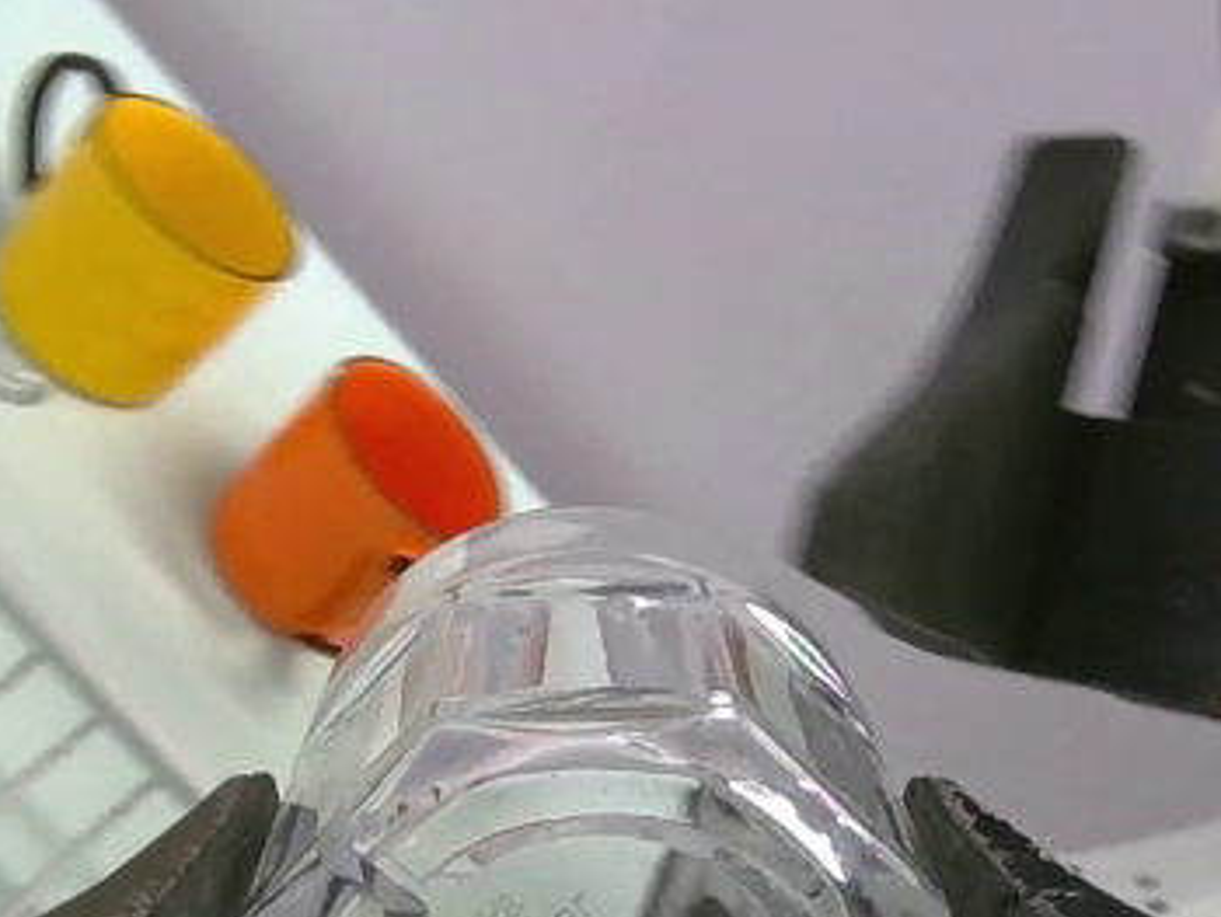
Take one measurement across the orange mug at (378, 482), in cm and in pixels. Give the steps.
True size ~ 11.5 cm
Opposite edges: (251, 610), (453, 408)
Apparent size = sqrt((453 - 251)**2 + (610 - 408)**2) = 286 px
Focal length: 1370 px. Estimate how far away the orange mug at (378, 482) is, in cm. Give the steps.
Depth = focal length * true size / apparent size = 1370 * 11.5 / 286 = 55.1 cm
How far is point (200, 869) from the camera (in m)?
0.114
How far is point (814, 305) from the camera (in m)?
0.731
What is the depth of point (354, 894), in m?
0.116
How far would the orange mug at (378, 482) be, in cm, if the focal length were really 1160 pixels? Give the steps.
Depth = focal length * true size / apparent size = 1160 * 11.5 / 286 = 46.6 cm
